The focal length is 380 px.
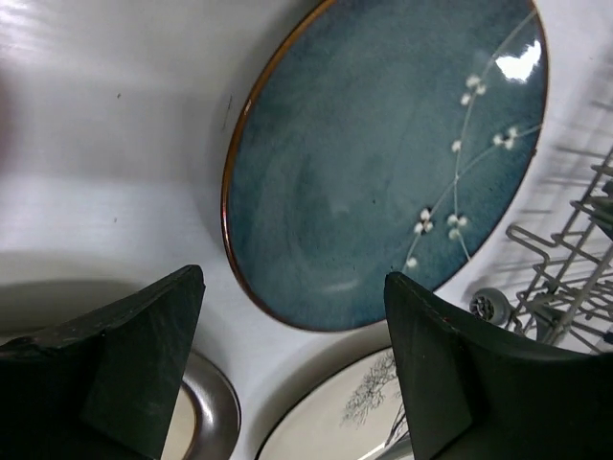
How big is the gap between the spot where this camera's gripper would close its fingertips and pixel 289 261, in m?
0.06

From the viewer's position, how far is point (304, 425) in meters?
0.35

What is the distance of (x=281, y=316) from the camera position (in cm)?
21.7

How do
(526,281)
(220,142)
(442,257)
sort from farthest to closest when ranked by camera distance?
(526,281) → (442,257) → (220,142)

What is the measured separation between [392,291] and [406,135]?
114 millimetres

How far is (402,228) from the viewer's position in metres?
0.25

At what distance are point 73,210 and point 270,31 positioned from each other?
0.11m

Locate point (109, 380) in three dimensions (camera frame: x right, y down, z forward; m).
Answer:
(-0.043, 0.032, 0.081)

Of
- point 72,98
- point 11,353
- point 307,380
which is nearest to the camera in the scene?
point 11,353

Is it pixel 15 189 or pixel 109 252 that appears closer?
pixel 15 189

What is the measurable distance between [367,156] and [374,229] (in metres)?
0.05

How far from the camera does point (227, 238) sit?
17.1 centimetres

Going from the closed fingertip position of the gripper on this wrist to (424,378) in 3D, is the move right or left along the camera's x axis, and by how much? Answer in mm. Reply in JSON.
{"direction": "right", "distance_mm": 37}

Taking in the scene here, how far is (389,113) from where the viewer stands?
20.1 centimetres

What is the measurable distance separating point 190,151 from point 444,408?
0.14m

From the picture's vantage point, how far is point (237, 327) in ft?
0.79

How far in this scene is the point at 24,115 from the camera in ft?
0.44

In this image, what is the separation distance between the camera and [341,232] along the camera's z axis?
226mm

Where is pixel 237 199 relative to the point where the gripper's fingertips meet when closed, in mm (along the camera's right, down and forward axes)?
(-25, -32, 17)

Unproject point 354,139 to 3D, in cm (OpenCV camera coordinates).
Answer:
(2.5, -4.9, 19.8)

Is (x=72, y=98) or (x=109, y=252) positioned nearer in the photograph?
(x=72, y=98)

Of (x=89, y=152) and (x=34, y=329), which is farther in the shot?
(x=34, y=329)

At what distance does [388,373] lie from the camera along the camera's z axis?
1.171 feet

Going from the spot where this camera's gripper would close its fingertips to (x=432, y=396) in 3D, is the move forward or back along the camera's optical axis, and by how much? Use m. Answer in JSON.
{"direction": "back", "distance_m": 0.058}

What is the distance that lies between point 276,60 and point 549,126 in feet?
0.79

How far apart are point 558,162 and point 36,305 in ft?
1.25

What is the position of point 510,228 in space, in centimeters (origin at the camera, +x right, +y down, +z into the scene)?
(18.2, -0.4, 33.4)
